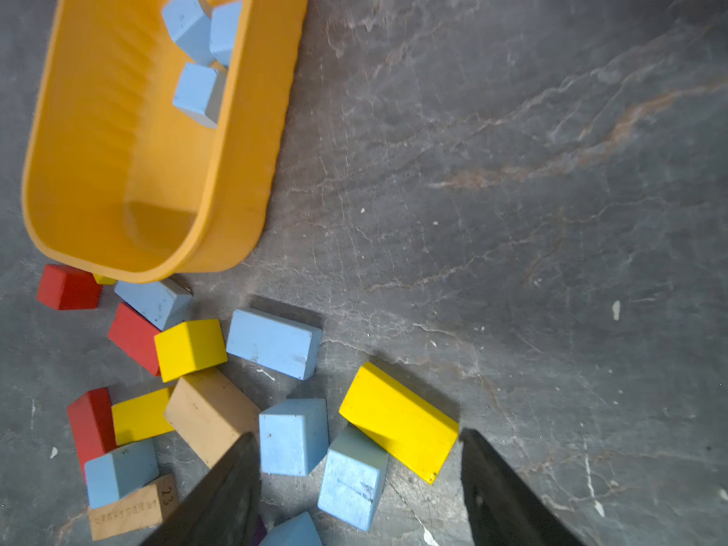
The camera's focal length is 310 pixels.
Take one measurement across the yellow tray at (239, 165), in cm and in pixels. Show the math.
Physical span ~ 16.6 cm
Edge pixels: (36, 108), (277, 154)
Span in pixels = sqrt((277 - 36)**2 + (154 - 108)**2) = 245 px
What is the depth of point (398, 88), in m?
0.196
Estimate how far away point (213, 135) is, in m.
0.237
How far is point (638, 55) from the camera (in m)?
0.156
